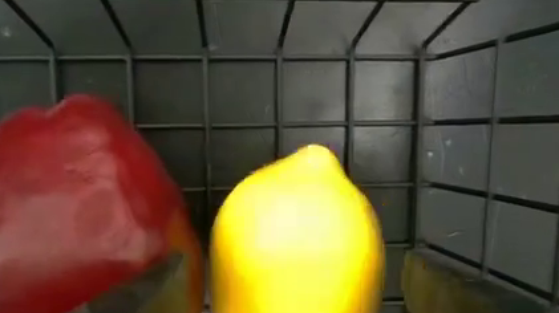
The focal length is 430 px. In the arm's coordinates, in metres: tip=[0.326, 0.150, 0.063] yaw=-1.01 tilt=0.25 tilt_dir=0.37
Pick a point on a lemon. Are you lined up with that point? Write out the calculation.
Lemon: pixel (295, 269)
Spot straight below the gripper: (298, 269)
Offset right in the picture ≈ -0.001 m
Offset up in the picture ≈ 0.000 m
Picture right, in the arm's axes = (cos(yaw), sin(yaw)) = (cos(-1.01), sin(-1.01)) = (0.532, -0.847)
Picture up, in the arm's axes = (-sin(yaw), cos(yaw)) = (0.847, 0.532)
Move = offset right × picture right + offset up × picture up = -0.001 × (0.532, -0.847) + 0.000 × (0.847, 0.532) = (-0.001, 0.001) m
New position = tip + move = (0.326, 0.150) + (-0.001, 0.001) = (0.325, 0.151) m
Length of the move = √((-0.001)² + 0.001²) = 0.001 m
Lined up (within 0.02 m)? 0.001 < 0.02, so yes
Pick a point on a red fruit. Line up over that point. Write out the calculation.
Red fruit: pixel (51, 236)
Spot straight below the gripper: (298, 269)
Offset right in the picture ≈ -0.060 m
Offset up in the picture ≈ 0.009 m
Picture right, in the arm's axes = (cos(yaw), sin(yaw)) = (cos(-1.01), sin(-1.01)) = (0.532, -0.847)
Picture up, in the arm's axes = (-sin(yaw), cos(yaw)) = (0.847, 0.532)
Move = offset right × picture right + offset up × picture up = -0.060 × (0.532, -0.847) + 0.009 × (0.847, 0.532) = (-0.024, 0.056) m
New position = tip + move = (0.326, 0.150) + (-0.024, 0.056) = (0.302, 0.206) m
Length of the move = √((-0.024)² + 0.056²) = 0.061 m
Lined up already (within 0.02 m)? 0.061 ≥ 0.02, so no
